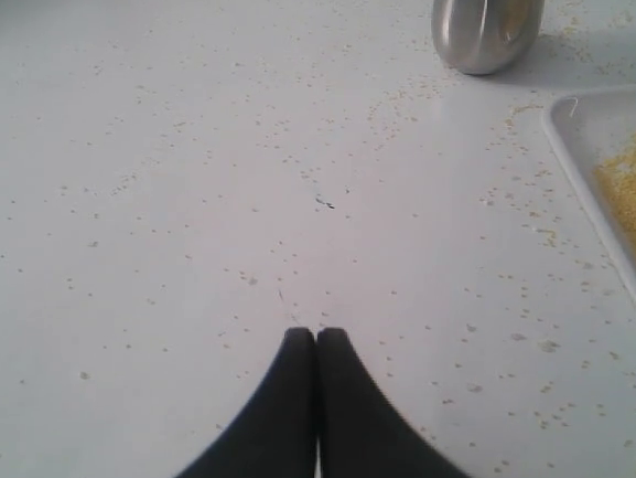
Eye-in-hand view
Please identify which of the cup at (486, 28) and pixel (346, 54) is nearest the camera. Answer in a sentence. Comparing how far the cup at (486, 28) and pixel (346, 54) are from the camera, the nearer is the cup at (486, 28).
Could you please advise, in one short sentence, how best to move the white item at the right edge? Keep it level and lift it gently so that its loose contents don't spill.
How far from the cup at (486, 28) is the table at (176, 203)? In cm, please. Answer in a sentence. distance from the table at (176, 203) to the cup at (486, 28) is roughly 24 centimeters
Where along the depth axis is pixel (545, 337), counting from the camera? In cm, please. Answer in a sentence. Pixel (545, 337) lies at roughly 26 centimeters from the camera.
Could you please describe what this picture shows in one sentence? A dark gripper reaches over a pale surface scattered with small brownish crumbs, with a shiny metallic container at the top and a white tray holding yellowish-orange bits at the right edge.
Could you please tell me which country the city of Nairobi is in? Kenya
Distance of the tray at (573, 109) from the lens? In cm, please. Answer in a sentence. The distance from the camera to the tray at (573, 109) is 35 centimeters.
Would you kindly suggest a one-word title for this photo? Crumbs
